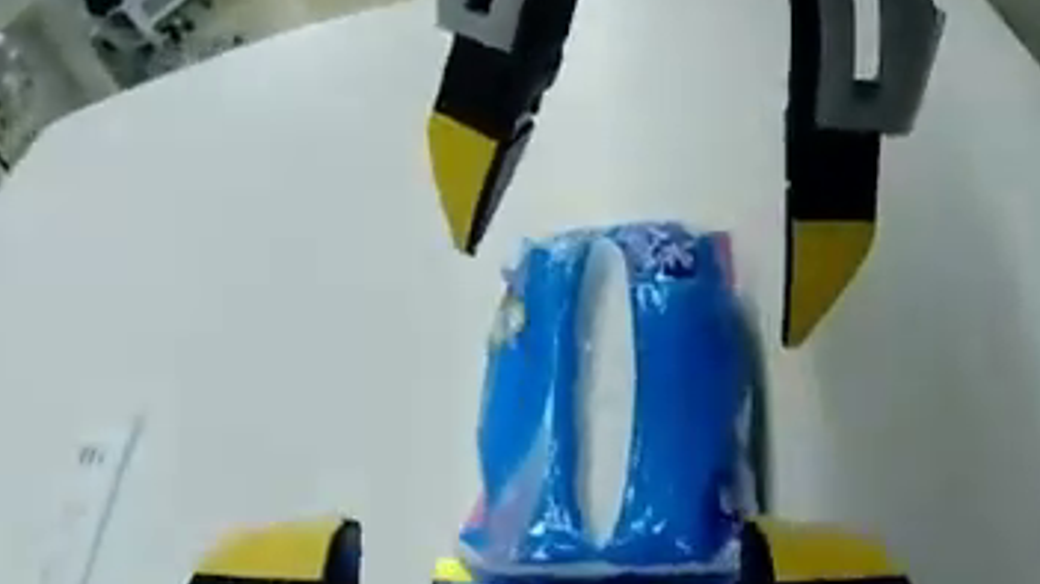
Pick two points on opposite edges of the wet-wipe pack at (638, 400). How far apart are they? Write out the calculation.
True size ≈ 8.6 cm
Edges: (484, 400), (751, 400)
Size in pixels = 751 − 484 = 267 px
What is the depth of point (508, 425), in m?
0.191
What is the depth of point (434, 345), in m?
0.292
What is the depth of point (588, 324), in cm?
20.4
